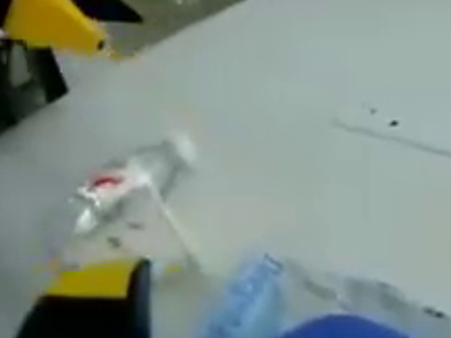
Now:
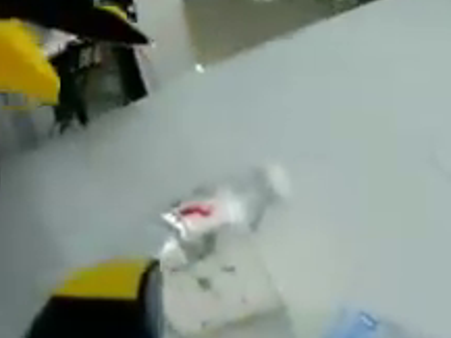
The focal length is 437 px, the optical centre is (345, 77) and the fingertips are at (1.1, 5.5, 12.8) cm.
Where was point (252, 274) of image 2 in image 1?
[159, 230]
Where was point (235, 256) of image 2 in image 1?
[142, 215]
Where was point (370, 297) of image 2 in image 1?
[277, 243]
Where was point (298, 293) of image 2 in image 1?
[207, 246]
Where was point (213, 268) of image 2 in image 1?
[121, 227]
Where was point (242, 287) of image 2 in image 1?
[149, 242]
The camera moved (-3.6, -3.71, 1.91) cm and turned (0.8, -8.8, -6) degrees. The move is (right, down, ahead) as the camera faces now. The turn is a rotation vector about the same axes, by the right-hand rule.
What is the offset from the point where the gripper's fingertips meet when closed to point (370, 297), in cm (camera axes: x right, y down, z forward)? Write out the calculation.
Same point in image 1: (277, 243)
Lens distortion: too large to triangulate
Depth ≈ 31.1 cm
Right of the camera ≈ 2.0 cm
Down from the camera ≈ 17.3 cm
Offset = (right, down, depth) - fingertips = (2.0, 17.3, 31.1) - (1.1, 5.5, 12.8) = (0.9, 11.8, 18.3) cm
Between the fingers? no
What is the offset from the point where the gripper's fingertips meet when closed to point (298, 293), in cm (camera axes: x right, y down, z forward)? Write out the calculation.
Same point in image 1: (207, 246)
Lens distortion: too large to triangulate
Depth ≈ 31.8 cm
Right of the camera ≈ -3.8 cm
Down from the camera ≈ 17.4 cm
Offset = (right, down, depth) - fingertips = (-3.8, 17.4, 31.8) - (1.1, 5.5, 12.8) = (-4.9, 11.9, 19.0) cm
Between the fingers? no
